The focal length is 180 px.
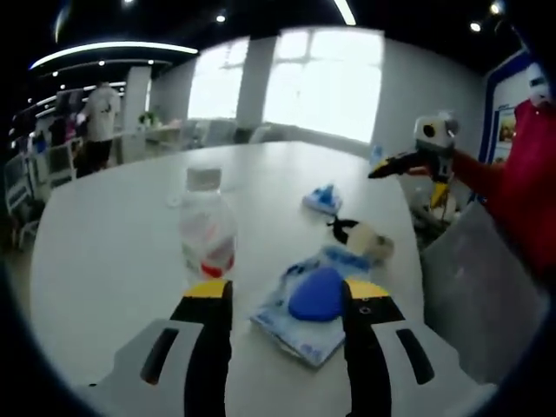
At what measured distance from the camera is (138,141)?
2.05 metres

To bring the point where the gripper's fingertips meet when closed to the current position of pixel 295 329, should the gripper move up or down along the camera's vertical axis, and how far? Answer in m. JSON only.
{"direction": "down", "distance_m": 0.100}

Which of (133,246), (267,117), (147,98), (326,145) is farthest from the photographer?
(147,98)

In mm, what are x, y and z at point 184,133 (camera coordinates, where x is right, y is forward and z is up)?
(-1461, 2244, 1025)

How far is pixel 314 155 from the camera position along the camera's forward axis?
4.513ft

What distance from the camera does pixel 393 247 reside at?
0.31m

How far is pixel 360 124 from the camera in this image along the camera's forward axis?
217.4cm

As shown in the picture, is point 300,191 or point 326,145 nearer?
point 300,191

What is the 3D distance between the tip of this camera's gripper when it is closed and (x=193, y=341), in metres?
0.09

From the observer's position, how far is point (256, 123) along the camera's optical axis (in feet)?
9.53

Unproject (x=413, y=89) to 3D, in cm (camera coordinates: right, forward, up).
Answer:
(163.3, 158.7, 147.4)

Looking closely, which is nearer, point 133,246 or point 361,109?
point 133,246

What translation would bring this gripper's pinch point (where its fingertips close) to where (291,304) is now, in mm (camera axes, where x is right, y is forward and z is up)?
(10, 94, -82)

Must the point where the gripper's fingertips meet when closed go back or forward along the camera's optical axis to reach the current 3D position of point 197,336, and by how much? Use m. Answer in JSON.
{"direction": "back", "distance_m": 0.076}

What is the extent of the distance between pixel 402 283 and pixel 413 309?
6.6 centimetres

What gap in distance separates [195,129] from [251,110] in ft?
3.36

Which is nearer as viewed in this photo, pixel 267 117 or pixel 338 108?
pixel 338 108

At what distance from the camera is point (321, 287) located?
25.3 cm

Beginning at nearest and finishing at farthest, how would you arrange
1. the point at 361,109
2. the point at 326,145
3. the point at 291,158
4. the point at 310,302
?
the point at 310,302 < the point at 291,158 < the point at 361,109 < the point at 326,145

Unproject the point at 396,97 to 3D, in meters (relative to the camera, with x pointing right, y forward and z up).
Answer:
(1.423, 1.757, 1.364)

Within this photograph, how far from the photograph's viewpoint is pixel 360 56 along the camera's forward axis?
1.79 metres

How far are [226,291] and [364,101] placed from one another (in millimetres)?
2638

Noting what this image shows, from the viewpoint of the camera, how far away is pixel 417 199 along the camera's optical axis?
5.457ft

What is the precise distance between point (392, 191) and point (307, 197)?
1.993 feet

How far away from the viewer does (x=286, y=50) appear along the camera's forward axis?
7.426 feet

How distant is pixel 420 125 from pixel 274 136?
2.80m

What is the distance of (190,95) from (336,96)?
3544 mm
